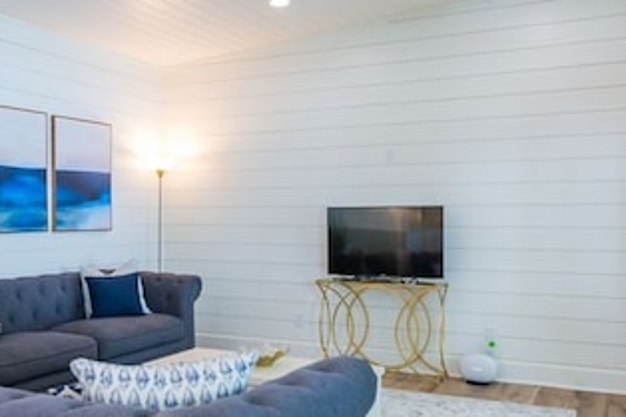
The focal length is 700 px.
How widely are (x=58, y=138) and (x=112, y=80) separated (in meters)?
0.88

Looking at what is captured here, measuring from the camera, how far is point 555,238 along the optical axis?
17.0 ft

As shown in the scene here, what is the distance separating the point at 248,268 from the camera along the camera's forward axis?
6.33m

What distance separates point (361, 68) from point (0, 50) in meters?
2.78

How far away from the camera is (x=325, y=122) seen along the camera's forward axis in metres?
6.05

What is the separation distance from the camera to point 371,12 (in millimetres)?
5710

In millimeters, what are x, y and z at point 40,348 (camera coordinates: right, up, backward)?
(-1661, -849, -4104)

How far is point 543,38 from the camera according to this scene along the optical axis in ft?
17.4

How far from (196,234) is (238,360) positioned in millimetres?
4685

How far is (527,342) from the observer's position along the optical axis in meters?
5.26

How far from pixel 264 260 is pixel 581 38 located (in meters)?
3.04

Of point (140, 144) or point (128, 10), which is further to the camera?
point (140, 144)

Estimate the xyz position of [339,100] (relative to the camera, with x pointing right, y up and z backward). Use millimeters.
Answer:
(216, 886, -6002)

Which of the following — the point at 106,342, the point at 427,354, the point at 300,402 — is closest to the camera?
the point at 300,402

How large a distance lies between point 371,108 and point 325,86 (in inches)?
18.3

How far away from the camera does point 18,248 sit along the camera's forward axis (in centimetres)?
512

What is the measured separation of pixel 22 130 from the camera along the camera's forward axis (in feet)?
17.0

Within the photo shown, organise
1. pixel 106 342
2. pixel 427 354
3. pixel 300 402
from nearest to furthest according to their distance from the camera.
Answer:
pixel 300 402, pixel 106 342, pixel 427 354

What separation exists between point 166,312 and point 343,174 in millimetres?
1870

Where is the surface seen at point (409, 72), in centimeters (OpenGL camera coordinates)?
(76, 106, -574)

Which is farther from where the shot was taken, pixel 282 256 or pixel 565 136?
pixel 282 256

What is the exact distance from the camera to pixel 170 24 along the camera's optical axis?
18.3 feet

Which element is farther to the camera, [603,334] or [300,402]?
[603,334]
